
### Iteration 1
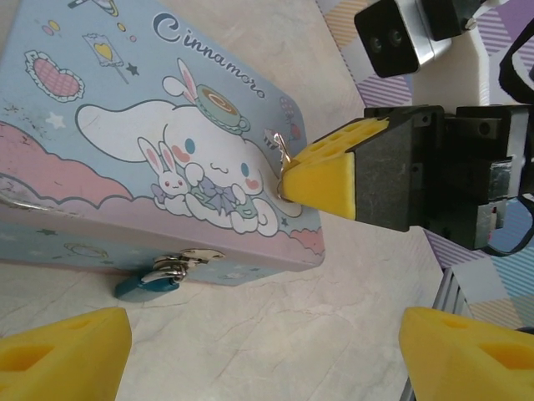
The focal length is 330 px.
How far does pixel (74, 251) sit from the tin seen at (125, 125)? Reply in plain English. Taking depth into account, the tin seen at (125, 125) and pixel (74, 251) are 56 mm apart.
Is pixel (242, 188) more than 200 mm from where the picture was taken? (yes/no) no

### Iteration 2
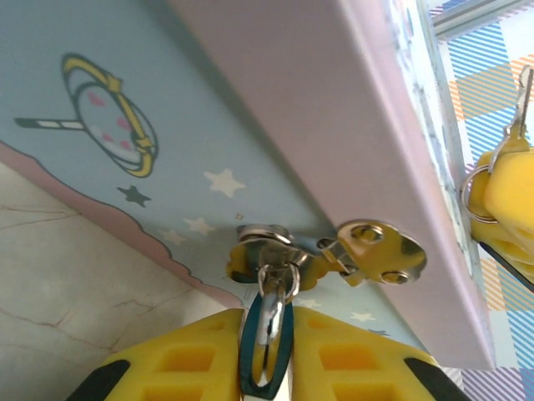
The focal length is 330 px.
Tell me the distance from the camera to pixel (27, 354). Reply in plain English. Pixel (27, 354) is at a depth of 65 mm.
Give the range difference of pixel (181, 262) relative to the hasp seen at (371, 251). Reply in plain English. The depth gap between the hasp seen at (371, 251) and the farther pixel (181, 262) is 30 mm.
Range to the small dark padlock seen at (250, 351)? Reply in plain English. Along the camera's viewing axis, the small dark padlock seen at (250, 351) is 66 mm out.
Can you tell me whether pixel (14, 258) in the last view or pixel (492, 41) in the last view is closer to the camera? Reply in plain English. Between pixel (14, 258) in the last view and pixel (492, 41) in the last view, the one that comes first in depth is pixel (14, 258) in the last view.

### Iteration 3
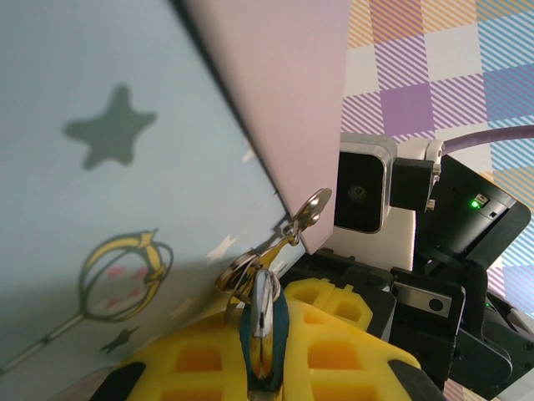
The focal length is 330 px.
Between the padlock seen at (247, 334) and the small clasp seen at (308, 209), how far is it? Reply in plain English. In the real scene, the small clasp seen at (308, 209) and the padlock seen at (247, 334) are separated by 44 mm, point to point.
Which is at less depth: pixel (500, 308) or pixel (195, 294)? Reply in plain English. Between pixel (500, 308) and pixel (195, 294), the lens is nearest to pixel (195, 294).
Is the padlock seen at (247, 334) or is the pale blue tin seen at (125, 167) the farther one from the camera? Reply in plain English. Of the padlock seen at (247, 334) and the pale blue tin seen at (125, 167), the more distant from the viewpoint is the padlock.
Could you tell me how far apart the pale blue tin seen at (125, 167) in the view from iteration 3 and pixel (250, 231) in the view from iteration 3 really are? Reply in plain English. The Euclidean distance from the pale blue tin seen at (125, 167) in the view from iteration 3 to pixel (250, 231) in the view from iteration 3 measures 41 mm.
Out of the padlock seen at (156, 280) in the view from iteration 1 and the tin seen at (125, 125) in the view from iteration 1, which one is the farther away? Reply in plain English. Between the padlock seen at (156, 280) in the view from iteration 1 and the tin seen at (125, 125) in the view from iteration 1, the one lying at greater depth is the padlock.

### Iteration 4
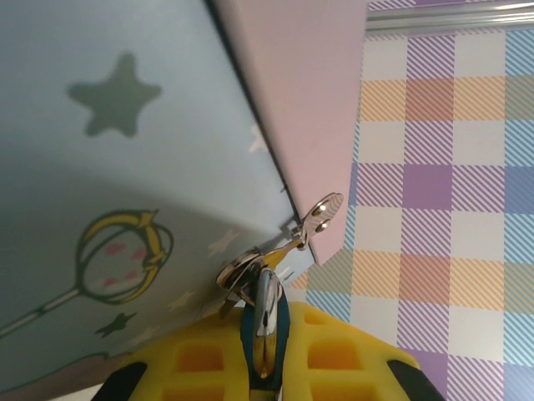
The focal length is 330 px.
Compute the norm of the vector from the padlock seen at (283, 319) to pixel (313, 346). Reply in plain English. The straight-line distance between the padlock seen at (283, 319) and pixel (313, 346) is 9 mm.
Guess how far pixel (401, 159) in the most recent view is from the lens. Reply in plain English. The estimated depth of pixel (401, 159) in the most recent view from the camera is 649 mm.
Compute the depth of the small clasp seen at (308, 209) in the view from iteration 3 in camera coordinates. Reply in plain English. The small clasp seen at (308, 209) in the view from iteration 3 is at a depth of 99 mm.
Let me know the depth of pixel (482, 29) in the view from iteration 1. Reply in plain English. The camera depth at pixel (482, 29) in the view from iteration 1 is 581 mm.
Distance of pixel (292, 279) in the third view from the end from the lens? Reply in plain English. Pixel (292, 279) in the third view from the end has a depth from the camera of 71 mm.
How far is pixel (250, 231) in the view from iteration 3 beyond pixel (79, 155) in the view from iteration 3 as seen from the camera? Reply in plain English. Relative to the camera, pixel (250, 231) in the view from iteration 3 is deeper than pixel (79, 155) in the view from iteration 3 by 41 mm.
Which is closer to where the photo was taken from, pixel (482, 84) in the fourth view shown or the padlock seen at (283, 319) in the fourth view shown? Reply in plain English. Of pixel (482, 84) in the fourth view shown and the padlock seen at (283, 319) in the fourth view shown, the camera is closer to the padlock seen at (283, 319) in the fourth view shown.
